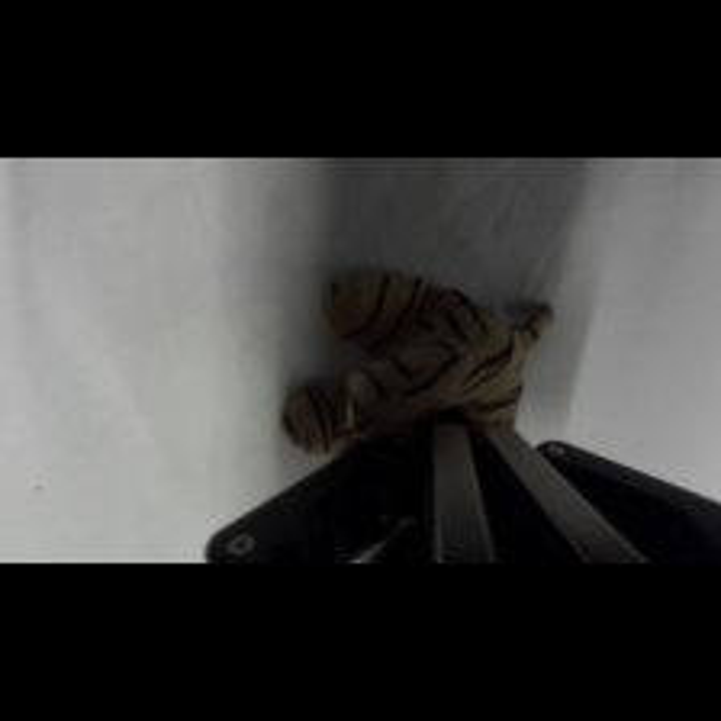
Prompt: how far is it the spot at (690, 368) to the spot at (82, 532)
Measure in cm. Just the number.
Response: 29.2

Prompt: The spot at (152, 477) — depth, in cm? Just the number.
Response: 17.8

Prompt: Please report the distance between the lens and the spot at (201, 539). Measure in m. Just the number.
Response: 0.186

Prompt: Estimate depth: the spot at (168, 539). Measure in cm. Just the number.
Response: 18.5

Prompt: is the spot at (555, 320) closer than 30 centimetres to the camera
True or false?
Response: true

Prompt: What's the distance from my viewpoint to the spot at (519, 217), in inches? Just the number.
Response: 6.2

